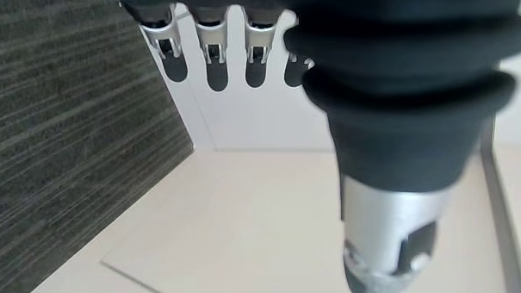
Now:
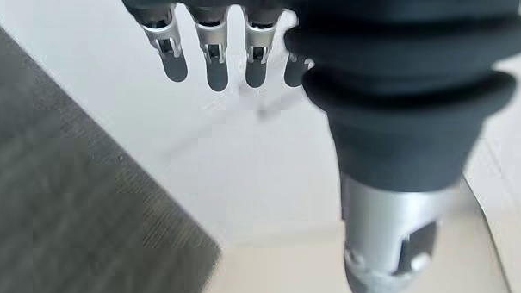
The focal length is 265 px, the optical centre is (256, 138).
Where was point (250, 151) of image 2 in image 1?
hidden
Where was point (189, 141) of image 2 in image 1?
hidden
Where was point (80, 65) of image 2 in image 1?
out of view
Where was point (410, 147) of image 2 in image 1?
on the gripper
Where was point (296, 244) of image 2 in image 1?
[271, 159]
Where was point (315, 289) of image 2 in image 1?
[282, 195]
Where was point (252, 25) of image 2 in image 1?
on the gripper
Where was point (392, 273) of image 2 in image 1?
on the gripper
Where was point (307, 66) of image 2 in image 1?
on the gripper
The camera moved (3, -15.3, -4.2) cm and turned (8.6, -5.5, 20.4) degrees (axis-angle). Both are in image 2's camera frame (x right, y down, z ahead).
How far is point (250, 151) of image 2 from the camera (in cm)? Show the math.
In image 1: hidden, so can't triangulate
Depth by eye ≈ 63.3 cm
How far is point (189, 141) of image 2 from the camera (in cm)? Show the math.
In image 1: hidden, so can't triangulate
Depth by eye ≈ 69.7 cm
